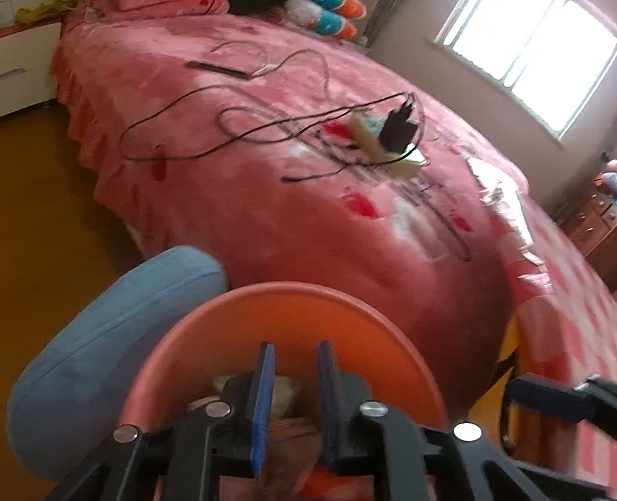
From the lens, the pink plastic bin seen at <300, 302> is about 21 centimetres away.
From the viewpoint of this photo, the pink bed seen at <300, 147> is 40 centimetres away.
The distance from the camera to the point at <335, 183> is 36 centimetres.
A straight line from the pink plastic bin seen at <300, 302> to the pink bed seen at <300, 147> would be 26 centimetres long.
For the blue cushion seen at <100, 347> versus the point at <42, 387>, the deeper object is the blue cushion seen at <100, 347>.
